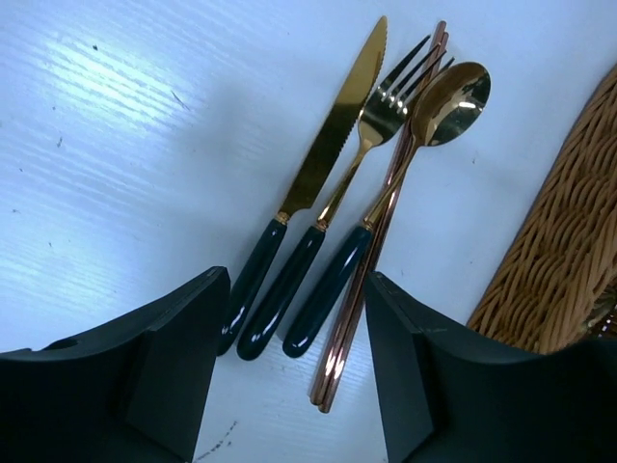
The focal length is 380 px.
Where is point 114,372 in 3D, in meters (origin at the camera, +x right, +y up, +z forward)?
(-0.033, -0.024, 0.064)

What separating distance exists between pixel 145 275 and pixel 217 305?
73mm

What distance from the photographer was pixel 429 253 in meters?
0.231

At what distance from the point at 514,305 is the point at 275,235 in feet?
0.494

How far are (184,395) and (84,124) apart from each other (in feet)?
0.431

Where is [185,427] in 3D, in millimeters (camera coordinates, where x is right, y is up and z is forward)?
(-33, -52, 101)

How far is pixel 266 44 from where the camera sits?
0.178 metres

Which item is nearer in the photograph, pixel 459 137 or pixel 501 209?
pixel 459 137

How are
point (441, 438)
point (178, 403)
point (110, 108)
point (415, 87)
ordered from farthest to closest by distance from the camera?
1. point (415, 87)
2. point (110, 108)
3. point (178, 403)
4. point (441, 438)

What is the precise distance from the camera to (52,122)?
0.536 feet

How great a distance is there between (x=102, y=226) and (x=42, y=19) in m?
0.088

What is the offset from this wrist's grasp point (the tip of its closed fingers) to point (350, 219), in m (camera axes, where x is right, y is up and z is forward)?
(0.029, 0.025, 0.062)

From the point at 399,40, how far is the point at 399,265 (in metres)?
0.124

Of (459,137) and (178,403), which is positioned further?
(459,137)

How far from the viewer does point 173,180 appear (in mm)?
182

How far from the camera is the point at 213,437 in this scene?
22.3 cm

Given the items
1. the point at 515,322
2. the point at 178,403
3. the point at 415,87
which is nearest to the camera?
the point at 178,403

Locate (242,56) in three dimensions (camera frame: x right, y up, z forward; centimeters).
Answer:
(-3.1, 8.4, 17.7)

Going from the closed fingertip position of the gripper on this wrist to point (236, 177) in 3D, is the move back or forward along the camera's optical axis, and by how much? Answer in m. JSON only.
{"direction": "forward", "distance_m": 0.040}

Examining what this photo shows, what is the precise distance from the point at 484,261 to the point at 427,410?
0.643 ft

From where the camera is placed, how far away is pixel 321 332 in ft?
0.737

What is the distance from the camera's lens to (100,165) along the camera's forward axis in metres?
0.172

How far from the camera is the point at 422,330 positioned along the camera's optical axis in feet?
0.280

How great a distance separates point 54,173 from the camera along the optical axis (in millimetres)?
168

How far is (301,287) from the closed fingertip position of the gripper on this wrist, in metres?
0.066

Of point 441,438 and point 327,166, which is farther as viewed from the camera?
point 327,166

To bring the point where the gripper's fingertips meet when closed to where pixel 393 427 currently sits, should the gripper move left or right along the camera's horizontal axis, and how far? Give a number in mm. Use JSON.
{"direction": "right", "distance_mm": 28}
